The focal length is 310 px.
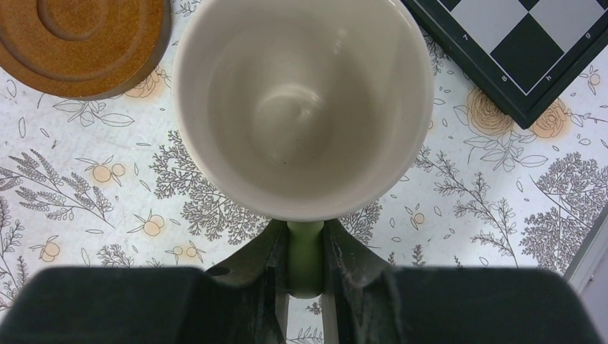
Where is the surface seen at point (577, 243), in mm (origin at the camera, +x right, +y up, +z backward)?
(199, -50, -226)

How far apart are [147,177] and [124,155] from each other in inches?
0.80

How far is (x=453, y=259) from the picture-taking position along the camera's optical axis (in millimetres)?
220

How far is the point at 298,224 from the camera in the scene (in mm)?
118

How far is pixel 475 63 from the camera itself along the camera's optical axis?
0.624 feet

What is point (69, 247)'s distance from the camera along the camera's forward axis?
20.2 centimetres

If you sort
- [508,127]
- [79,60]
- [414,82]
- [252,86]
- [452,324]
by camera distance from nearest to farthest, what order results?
[452,324]
[414,82]
[252,86]
[79,60]
[508,127]

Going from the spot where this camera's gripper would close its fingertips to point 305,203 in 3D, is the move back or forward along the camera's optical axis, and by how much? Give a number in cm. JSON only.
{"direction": "back", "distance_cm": 4.9}

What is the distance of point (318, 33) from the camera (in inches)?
4.36

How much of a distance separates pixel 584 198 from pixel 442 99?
0.13 m

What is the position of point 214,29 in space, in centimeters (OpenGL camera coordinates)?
(-2.9, 4.5, -9.5)

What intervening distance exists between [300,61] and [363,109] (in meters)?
0.03

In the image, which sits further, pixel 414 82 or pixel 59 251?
pixel 59 251

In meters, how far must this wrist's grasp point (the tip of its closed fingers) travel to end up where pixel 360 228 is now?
0.08

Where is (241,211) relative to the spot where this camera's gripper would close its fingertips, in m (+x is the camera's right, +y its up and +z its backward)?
(-0.043, -0.006, -0.059)

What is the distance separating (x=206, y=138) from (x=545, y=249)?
0.25 m

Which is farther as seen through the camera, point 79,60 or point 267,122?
point 79,60

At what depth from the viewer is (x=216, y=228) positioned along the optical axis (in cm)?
20.8

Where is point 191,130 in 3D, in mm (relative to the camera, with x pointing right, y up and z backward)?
(-35, 14, -93)

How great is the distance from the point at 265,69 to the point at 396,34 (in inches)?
1.95

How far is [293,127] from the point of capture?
132 millimetres

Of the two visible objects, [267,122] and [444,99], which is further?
[444,99]

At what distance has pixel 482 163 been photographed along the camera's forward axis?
217mm

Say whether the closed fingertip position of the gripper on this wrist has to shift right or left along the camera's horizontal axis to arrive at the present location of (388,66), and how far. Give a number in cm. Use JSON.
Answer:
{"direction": "right", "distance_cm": 2.8}

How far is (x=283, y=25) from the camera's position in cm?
10.8

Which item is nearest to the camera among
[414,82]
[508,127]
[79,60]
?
[414,82]
